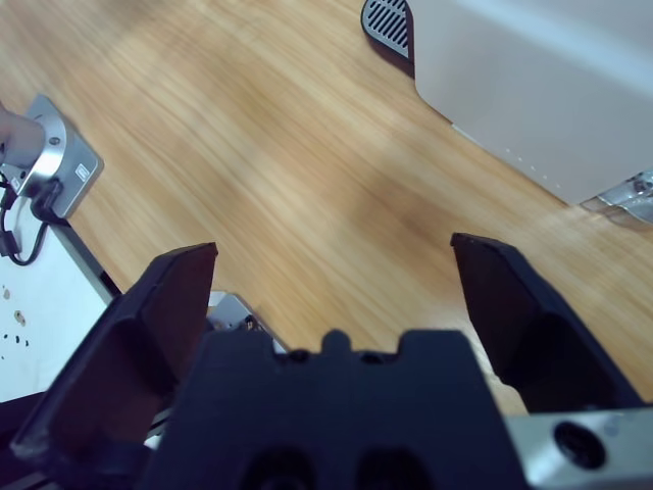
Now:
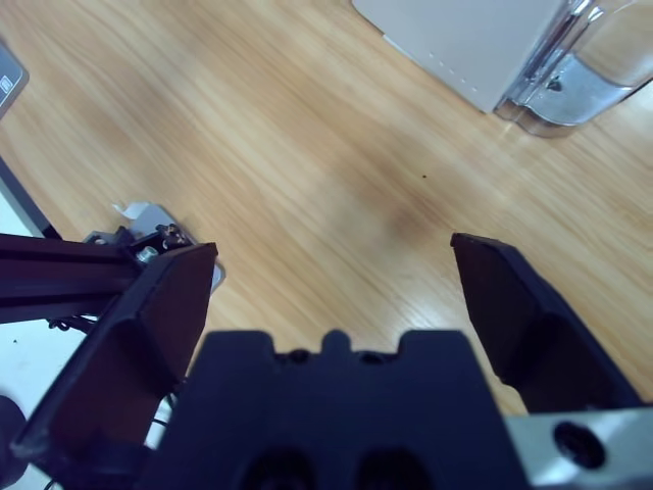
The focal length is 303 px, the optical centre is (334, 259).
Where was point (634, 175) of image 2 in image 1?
out of view
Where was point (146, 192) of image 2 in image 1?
[220, 280]
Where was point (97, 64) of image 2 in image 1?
[170, 155]
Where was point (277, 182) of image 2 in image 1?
[347, 272]
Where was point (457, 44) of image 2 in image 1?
[543, 149]
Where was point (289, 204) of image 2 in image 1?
[360, 295]
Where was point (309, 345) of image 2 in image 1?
hidden
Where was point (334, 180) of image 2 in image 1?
[406, 271]
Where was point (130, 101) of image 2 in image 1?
[203, 192]
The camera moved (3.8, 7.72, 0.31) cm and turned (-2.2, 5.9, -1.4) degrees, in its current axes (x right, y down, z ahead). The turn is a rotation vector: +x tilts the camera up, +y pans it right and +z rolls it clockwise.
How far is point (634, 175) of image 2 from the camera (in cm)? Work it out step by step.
Same point in image 1: out of view, so can't triangulate
Depth by eye ≈ 24.9 cm
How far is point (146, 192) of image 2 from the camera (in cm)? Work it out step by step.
Same point in image 1: (220, 280)
Lens distortion: small
With the camera's turn undone = (220, 280) rotated by (2.2, -5.9, 1.4) degrees = (183, 266)
Disparity in y = 266 − 192 = 74 px
Pixels from centre = 266 − 259 = 7 px
Depth = (focal length × move down − pixels from centre × move ahead) ÷ disparity = (303 × 7.72 − 7 × 0.31) ÷ 74 = (2339.16 − 2.17) ÷ 74 = 2336.99 ÷ 74 = 31.6 cm
